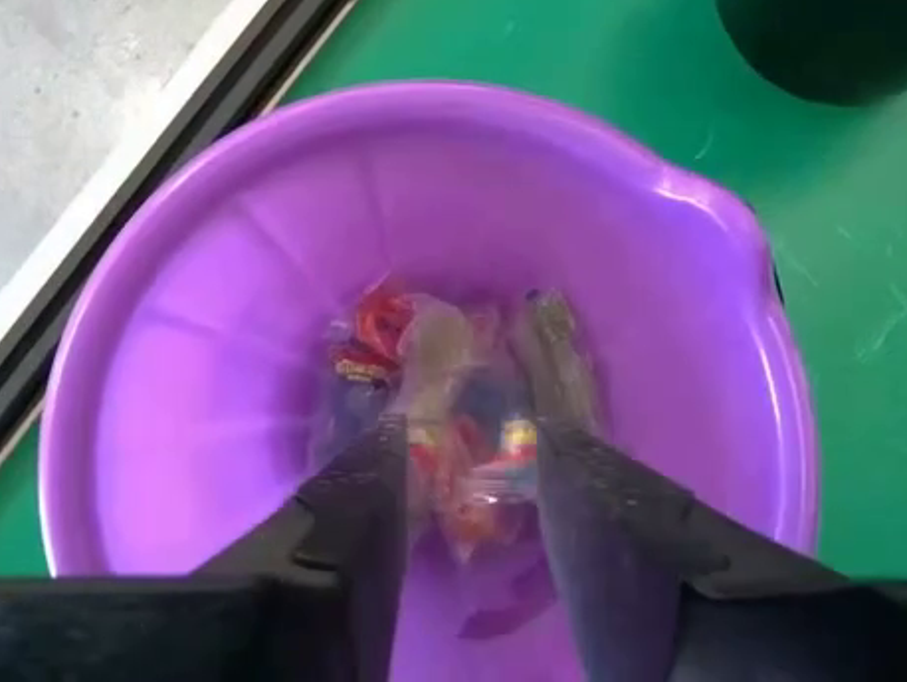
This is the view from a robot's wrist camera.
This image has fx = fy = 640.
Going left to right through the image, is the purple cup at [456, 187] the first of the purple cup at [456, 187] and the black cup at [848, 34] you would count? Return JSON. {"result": "yes"}
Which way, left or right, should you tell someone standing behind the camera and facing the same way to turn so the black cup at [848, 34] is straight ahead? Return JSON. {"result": "right"}
